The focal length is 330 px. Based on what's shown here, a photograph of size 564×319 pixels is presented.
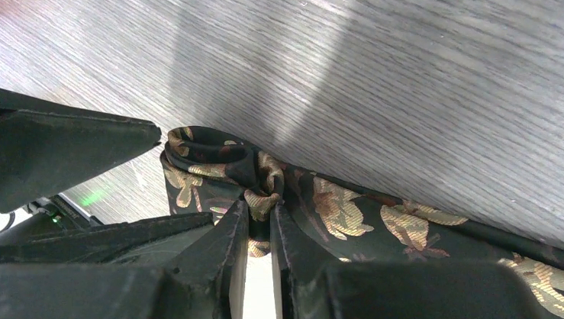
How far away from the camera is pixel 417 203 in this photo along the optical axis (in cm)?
13.7

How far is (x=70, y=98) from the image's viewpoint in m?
0.237

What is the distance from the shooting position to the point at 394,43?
0.116m

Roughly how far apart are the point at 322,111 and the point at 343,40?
0.030m

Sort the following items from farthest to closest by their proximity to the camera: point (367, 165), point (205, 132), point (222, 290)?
point (205, 132), point (367, 165), point (222, 290)

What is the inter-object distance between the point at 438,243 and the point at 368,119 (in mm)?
54

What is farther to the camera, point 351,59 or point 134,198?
point 134,198

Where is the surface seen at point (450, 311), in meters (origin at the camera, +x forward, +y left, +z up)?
(0.032, -0.016, -0.015)

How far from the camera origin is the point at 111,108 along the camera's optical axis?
217mm

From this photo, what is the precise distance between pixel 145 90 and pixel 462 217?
17.4cm

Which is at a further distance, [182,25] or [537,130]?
[182,25]

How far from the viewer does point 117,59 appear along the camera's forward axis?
0.191 meters

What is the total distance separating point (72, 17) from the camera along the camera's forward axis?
19.4cm

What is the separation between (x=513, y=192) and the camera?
118 millimetres

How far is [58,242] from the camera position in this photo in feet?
0.276

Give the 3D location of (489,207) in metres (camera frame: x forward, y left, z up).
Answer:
(0.125, -0.077, -0.018)

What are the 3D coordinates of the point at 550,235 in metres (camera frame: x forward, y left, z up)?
(0.118, -0.094, -0.027)

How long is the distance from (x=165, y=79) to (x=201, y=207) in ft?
0.246

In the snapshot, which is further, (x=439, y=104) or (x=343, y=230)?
(x=343, y=230)

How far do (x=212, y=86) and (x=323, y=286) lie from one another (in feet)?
0.467

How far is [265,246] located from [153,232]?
54 mm

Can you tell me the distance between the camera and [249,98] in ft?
0.514

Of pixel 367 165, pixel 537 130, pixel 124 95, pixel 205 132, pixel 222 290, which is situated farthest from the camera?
pixel 124 95
